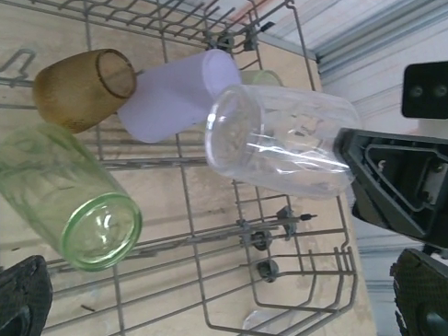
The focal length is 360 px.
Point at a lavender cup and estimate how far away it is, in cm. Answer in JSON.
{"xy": [178, 93], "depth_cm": 35.7}
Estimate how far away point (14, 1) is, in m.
0.418
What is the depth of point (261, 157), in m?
0.207
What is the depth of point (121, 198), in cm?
25.8
